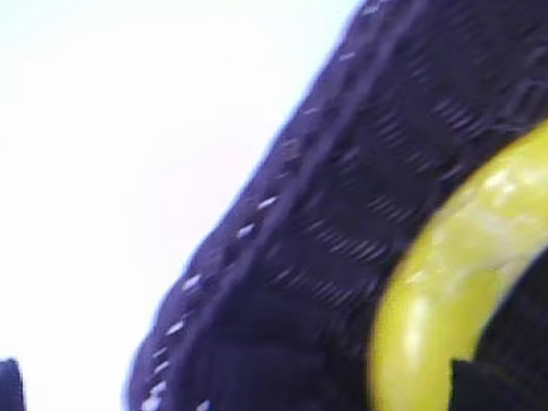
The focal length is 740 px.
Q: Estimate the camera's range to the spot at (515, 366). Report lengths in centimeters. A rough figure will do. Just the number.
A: 27
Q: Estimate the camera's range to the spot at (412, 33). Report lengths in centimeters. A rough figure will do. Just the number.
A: 23
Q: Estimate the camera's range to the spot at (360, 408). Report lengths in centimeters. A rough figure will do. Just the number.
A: 27
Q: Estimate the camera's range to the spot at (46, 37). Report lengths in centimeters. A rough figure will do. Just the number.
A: 37
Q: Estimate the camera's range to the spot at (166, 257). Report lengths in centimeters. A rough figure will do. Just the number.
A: 33
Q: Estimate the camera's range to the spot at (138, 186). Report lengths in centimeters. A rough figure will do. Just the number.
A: 34
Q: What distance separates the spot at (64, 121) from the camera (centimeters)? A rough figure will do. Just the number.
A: 36
